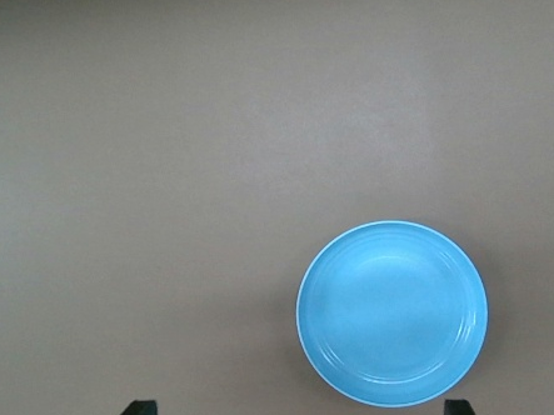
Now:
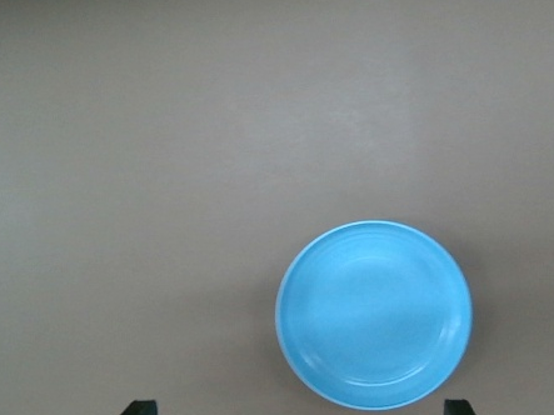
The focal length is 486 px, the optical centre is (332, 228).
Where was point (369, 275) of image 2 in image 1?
[387, 274]
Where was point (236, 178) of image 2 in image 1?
[258, 178]
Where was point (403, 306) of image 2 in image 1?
[420, 305]
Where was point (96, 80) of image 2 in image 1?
[124, 84]
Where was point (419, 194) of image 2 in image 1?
[436, 195]
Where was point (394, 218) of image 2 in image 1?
[412, 218]
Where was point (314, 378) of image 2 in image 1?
[332, 374]
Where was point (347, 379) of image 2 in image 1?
[364, 376]
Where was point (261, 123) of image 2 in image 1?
[283, 125]
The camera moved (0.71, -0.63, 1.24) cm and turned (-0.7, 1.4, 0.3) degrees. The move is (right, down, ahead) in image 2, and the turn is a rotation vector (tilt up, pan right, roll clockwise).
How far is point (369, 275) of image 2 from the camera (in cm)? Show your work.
Match in image 1: (387, 274)
Lens distortion: small
With the camera's turn undone = (387, 274) rotated by (0.7, -1.4, -0.3) degrees = (375, 268)
Disparity in y = 268 − 275 = -7 px, too small to triangulate
Estimated depth ≈ 50.8 cm
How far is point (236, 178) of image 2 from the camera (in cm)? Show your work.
Match in image 1: (258, 178)
Lens distortion: small
With the camera's turn undone = (258, 178) rotated by (0.7, -1.4, -0.3) degrees = (245, 172)
Disparity in x = 245 − 236 = 9 px, too small to triangulate
Estimated depth ≈ 50.9 cm
